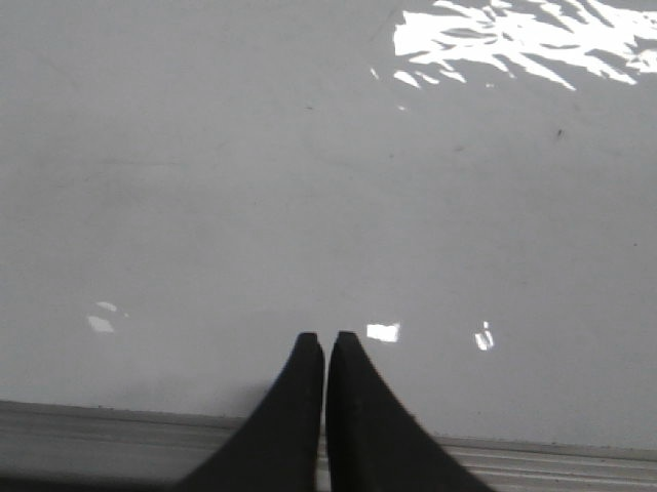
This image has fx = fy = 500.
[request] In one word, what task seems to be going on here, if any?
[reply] None
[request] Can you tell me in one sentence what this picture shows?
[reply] A dark two-fingered gripper points at a mostly bare, pale grey surface with bright patches of light on it and a straight edge running across near the bottom.
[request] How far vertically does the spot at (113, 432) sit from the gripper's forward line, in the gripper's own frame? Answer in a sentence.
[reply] The up/down move of the end effector in its own frame that lines it up with the spot at (113, 432) is 4.2 cm down.
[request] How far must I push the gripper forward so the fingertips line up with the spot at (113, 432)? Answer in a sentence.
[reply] Along the gripper's pointing direction, the spot at (113, 432) lies ahead of the fingertips by 2.7 cm.
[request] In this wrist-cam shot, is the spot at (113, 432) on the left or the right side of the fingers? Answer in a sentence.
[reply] For alignment with the spot at (113, 432), the direction of travel is left.
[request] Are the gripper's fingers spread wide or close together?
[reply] Close together, nearly shut
